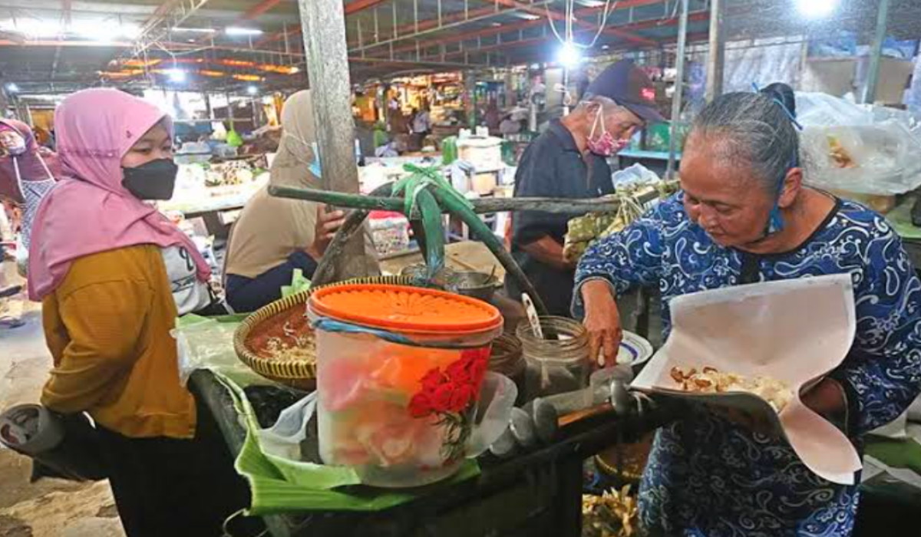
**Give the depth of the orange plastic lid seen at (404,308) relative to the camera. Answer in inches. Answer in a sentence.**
The estimated depth of the orange plastic lid seen at (404,308) from the camera is 34.2 in.

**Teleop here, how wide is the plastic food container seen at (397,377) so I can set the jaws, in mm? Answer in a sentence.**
Measured across, the plastic food container seen at (397,377) comes to 252 mm.

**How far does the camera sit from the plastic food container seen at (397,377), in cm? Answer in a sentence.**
The depth of the plastic food container seen at (397,377) is 79.2 cm.

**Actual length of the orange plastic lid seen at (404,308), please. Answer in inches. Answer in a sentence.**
The physical length of the orange plastic lid seen at (404,308) comes to roughly 10.0 in.

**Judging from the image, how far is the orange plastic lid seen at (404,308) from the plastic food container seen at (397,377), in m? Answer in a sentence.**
The actual distance between the orange plastic lid seen at (404,308) and the plastic food container seen at (397,377) is close to 0.110 m.

